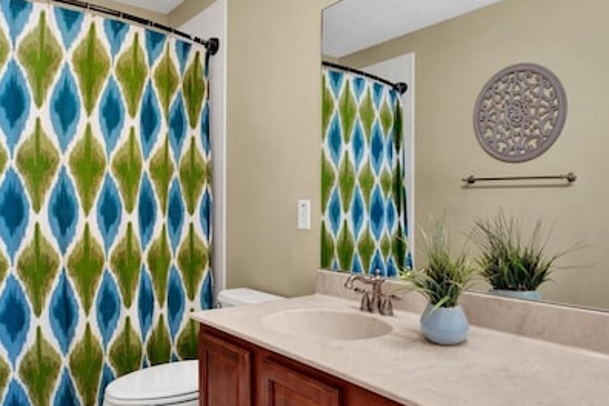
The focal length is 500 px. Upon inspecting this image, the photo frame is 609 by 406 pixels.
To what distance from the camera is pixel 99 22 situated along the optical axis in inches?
94.5

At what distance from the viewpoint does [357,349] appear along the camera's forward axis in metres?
1.25

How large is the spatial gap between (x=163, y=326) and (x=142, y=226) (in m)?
0.53

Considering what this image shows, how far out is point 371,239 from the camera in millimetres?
1879

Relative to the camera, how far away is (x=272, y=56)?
2.33 metres

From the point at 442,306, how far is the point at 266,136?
135 centimetres

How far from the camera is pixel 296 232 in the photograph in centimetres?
219

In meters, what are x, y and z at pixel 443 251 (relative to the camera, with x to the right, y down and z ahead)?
(0.41, 0.14, 1.45)

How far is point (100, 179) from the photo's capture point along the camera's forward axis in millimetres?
2403

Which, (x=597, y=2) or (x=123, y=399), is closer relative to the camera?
(x=597, y=2)

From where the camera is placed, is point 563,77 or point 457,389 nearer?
point 457,389

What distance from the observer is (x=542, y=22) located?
4.36 feet

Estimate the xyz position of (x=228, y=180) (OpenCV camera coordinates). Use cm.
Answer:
(-40, -12, 267)

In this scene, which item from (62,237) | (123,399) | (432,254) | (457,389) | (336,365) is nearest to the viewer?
(457,389)

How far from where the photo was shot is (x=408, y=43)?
171 cm

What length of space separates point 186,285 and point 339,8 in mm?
1574

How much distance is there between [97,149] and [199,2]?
1128mm

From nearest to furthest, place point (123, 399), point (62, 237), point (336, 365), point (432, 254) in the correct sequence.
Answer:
point (336, 365)
point (432, 254)
point (123, 399)
point (62, 237)

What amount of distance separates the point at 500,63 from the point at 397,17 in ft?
1.55

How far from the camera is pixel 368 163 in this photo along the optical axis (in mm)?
1902

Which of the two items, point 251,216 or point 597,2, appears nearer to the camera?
point 597,2

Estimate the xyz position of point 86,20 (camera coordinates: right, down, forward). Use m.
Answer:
(-0.99, -0.83, 2.37)

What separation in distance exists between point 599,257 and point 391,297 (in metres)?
0.65
